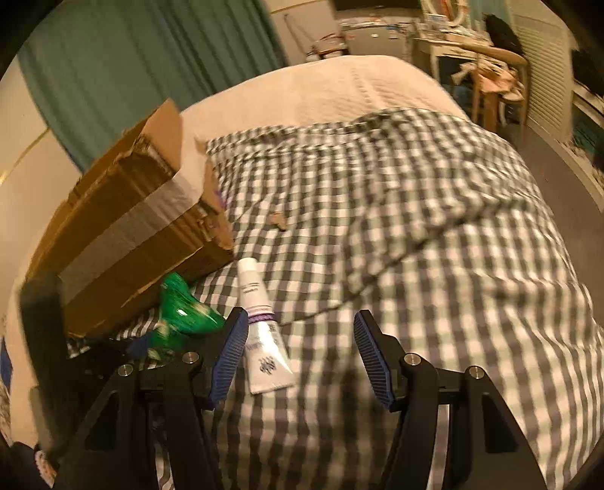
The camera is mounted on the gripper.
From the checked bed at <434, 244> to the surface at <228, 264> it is 207 mm.
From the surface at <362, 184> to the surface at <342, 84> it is 246 mm.
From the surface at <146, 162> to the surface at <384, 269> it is 204 mm.
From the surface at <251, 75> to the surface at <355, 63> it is 2234 mm.
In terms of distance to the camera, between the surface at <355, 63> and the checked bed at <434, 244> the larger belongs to the surface at <355, 63>.
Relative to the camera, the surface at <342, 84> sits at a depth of 337 mm.
